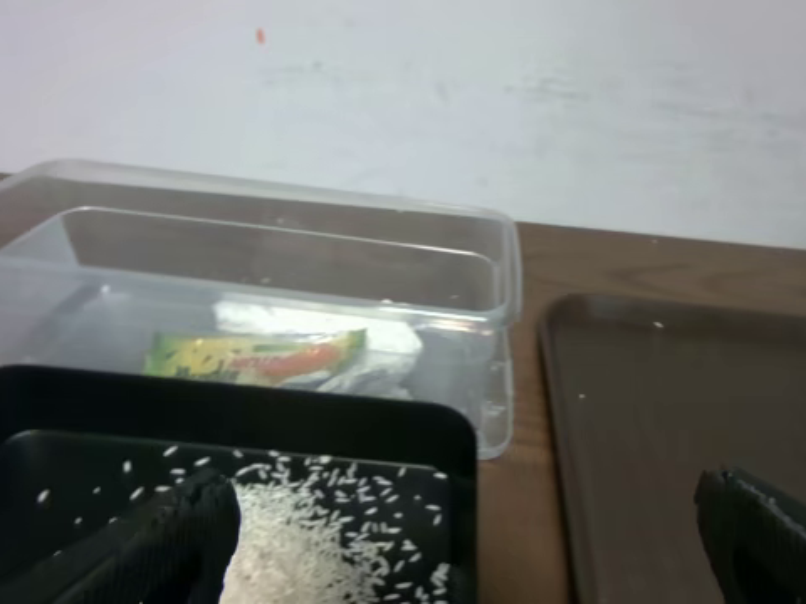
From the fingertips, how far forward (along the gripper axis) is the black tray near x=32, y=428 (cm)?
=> 17.1 centimeters.
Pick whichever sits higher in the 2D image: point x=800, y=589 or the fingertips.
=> The fingertips.
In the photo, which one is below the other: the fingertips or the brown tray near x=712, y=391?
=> The fingertips.
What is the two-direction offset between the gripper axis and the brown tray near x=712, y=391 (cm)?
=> 18.2 centimeters to the right / 16.1 centimeters down.
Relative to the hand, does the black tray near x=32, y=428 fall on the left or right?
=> Left.
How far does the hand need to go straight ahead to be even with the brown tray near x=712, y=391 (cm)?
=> 25.9 centimeters.
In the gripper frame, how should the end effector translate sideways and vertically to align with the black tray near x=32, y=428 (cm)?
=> 24.4 centimeters to the left / 12.6 centimeters down.
